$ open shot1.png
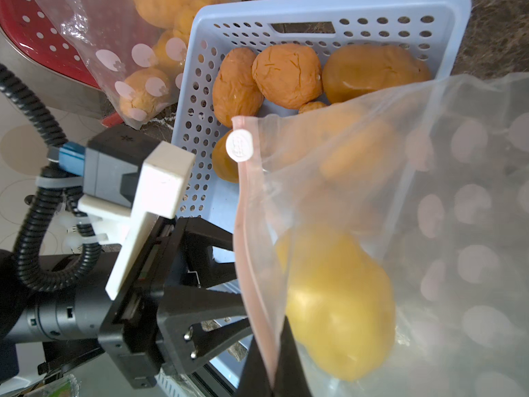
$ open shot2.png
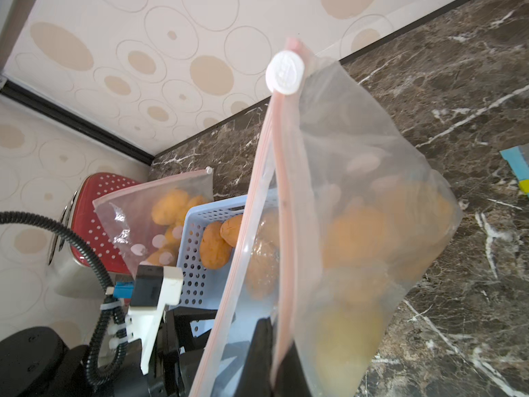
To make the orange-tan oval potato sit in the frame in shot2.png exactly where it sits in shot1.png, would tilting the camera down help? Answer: yes
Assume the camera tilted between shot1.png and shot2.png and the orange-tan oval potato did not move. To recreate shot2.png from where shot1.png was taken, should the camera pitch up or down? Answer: up
